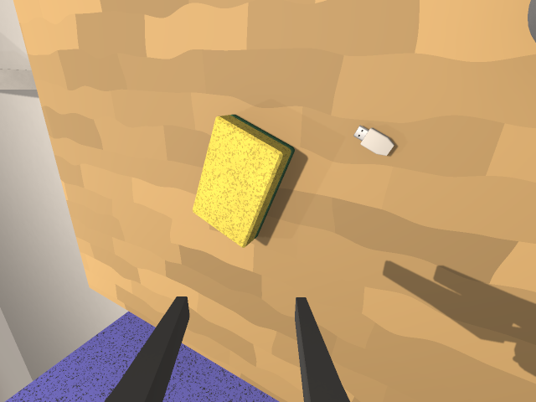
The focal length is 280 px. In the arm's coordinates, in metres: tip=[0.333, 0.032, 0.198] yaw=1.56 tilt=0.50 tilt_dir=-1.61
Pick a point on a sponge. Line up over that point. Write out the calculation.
Sponge: at (240, 177)
Spot straight below the gripper: (328, 207)
Offset right in the picture ≈ -0.065 m
Offset up in the picture ≈ 0.020 m
Picture right, in the arm's axes = (cos(yaw), sin(yaw)) = (cos(1.56), sin(1.56)) = (0.011, 1.000)
Picture up, in the arm's axes = (-sin(yaw), cos(yaw)) = (-1.000, 0.011)
Move = offset right × picture right + offset up × picture up = -0.065 × (0.011, 1.000) + 0.020 × (-1.000, 0.011) = (-0.021, -0.065) m
Goal = tip + move = (0.333, 0.032) + (-0.021, -0.065) = (0.312, -0.033) m
Distance to move = √((-0.021)² + (-0.065)²) = 0.068 m
Lined up to begin with (within 0.02 m)? 0.068 ≥ 0.02, so no
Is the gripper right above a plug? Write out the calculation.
Plug: at (374, 141)
Spot straight below the gripper: (328, 207)
Offset right in the picture ≈ 0.027 m
Offset up in the picture ≈ 0.055 m
Picture right, in the arm's axes = (cos(yaw), sin(yaw)) = (cos(1.56), sin(1.56)) = (0.011, 1.000)
Picture up, in the arm's axes = (-sin(yaw), cos(yaw)) = (-1.000, 0.011)
Move = offset right × picture right + offset up × picture up = 0.027 × (0.011, 1.000) + 0.055 × (-1.000, 0.011) = (-0.055, 0.028) m
Goal = tip + move = (0.333, 0.032) + (-0.055, 0.028) = (0.278, 0.060) m
Distance to move = √((-0.055)² + 0.028²) = 0.062 m
Lined up (within 0.02 m)? 0.062 ≥ 0.02, so no
